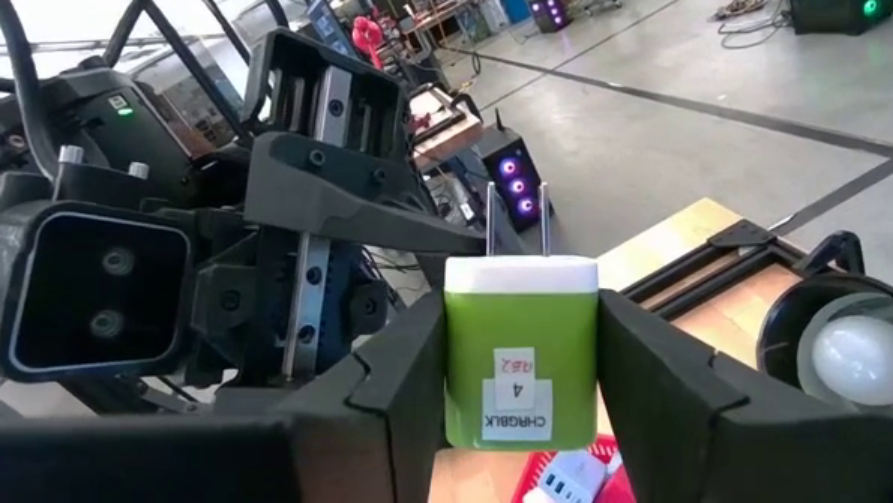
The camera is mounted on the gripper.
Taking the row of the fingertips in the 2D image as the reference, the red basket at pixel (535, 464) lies below it.
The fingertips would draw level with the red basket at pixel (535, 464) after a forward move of 269 mm.
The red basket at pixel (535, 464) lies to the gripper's right.
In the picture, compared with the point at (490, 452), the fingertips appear higher.
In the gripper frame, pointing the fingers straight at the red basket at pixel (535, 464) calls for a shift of 45 mm to the right and 328 mm down.
